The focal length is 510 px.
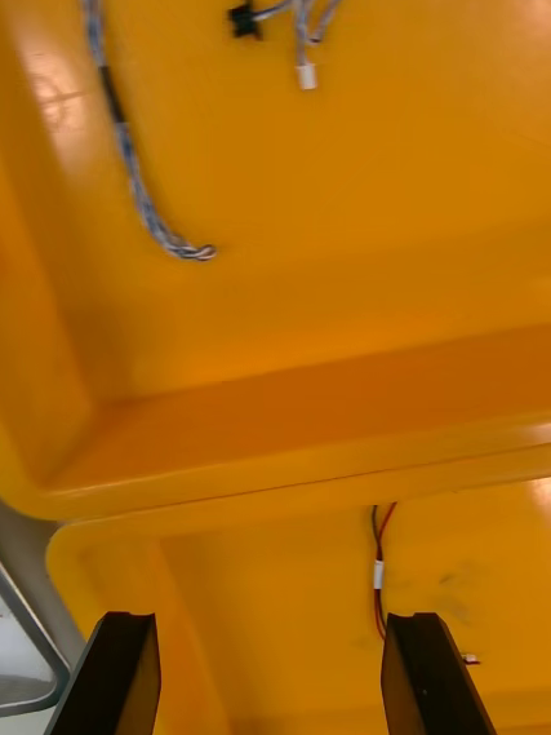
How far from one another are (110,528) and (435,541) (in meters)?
0.181

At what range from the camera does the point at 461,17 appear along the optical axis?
0.188 meters

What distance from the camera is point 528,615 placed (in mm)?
309

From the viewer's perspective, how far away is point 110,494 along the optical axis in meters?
0.199

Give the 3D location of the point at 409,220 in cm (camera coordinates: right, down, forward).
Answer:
(5.7, -6.2, 21.8)

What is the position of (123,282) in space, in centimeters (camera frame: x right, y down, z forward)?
(-6.9, -3.8, 23.0)

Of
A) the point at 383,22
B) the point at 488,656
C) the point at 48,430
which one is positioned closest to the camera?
the point at 383,22

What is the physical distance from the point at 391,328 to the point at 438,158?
0.243 feet

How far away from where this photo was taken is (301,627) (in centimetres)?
31.6

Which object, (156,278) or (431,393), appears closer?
(431,393)

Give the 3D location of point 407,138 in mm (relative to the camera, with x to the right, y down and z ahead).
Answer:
(52, -91, 204)

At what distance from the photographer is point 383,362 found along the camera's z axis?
0.237 metres

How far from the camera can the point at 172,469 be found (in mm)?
197

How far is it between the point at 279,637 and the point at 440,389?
0.209 metres

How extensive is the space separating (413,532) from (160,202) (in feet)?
0.712

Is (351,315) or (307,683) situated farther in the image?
(307,683)

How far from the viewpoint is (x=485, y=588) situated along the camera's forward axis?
0.986 ft

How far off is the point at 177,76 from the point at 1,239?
0.097 meters

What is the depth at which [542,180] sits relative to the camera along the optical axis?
0.211 meters

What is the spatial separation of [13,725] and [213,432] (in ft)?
1.093

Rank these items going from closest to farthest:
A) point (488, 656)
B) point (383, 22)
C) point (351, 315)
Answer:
point (383, 22), point (351, 315), point (488, 656)

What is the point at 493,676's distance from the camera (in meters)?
0.332
